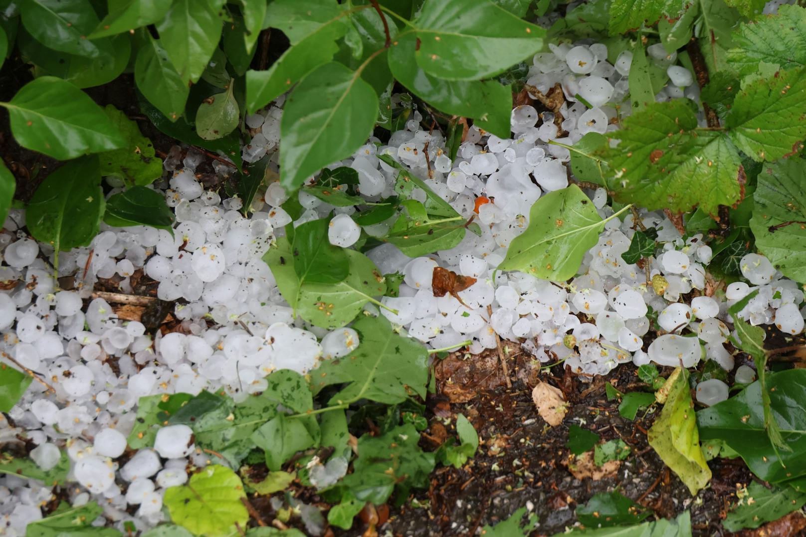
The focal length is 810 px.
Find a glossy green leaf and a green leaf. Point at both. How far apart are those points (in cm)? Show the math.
Glossy green leaf: at (325, 121), depth ≈ 34.7 cm
Green leaf: at (671, 161), depth ≈ 42.5 cm
Difference across the image ≈ 17.5 cm
Depth difference = 42.5 − 34.7 = 7.8 cm
Total distance = √(difference across the image² + depth difference²) = √(17.5² + 7.8²) = 19.2 cm
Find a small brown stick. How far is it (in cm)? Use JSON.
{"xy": [501, 351], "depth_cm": 46.4}
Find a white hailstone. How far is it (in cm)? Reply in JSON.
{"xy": [676, 351], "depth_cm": 45.6}
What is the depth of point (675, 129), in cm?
42.3
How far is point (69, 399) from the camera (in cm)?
42.5
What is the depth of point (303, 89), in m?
0.347
